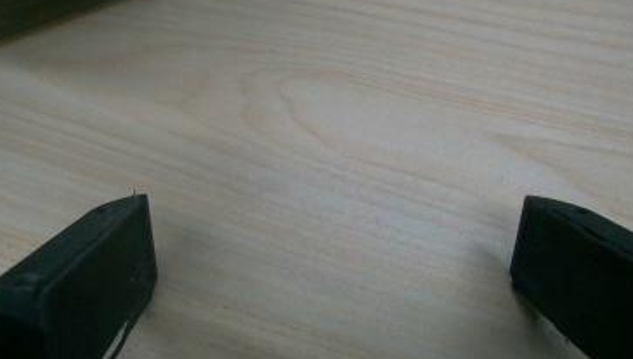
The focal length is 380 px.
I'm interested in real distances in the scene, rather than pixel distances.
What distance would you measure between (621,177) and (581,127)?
0.019 m

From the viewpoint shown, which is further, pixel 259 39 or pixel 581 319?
pixel 259 39

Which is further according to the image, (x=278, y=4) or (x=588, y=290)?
(x=278, y=4)

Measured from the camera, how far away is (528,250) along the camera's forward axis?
8.2 cm

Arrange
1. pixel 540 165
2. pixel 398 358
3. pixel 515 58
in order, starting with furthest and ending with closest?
pixel 515 58, pixel 540 165, pixel 398 358

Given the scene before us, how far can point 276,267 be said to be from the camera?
98mm

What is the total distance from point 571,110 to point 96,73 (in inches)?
6.30

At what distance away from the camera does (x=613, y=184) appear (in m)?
0.114

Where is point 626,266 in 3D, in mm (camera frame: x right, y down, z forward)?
(50, 14, 62)

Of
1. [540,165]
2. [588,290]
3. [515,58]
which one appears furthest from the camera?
[515,58]

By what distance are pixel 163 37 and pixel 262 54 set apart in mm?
38

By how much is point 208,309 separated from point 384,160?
6.5 centimetres

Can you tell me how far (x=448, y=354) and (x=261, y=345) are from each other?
0.147 ft

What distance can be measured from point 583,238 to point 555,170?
0.176 feet

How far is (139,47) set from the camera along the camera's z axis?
13.3cm

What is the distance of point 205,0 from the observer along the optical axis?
146 millimetres

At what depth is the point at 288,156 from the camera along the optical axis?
0.375 ft

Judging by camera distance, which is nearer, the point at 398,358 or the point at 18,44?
the point at 398,358

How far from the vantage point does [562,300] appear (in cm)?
7.4

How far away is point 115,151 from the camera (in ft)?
0.370

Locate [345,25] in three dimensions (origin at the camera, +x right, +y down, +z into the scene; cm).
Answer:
(1.1, -5.8, 14.2)

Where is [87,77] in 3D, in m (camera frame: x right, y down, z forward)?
(-0.079, -0.035, 0.126)

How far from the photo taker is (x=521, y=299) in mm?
97
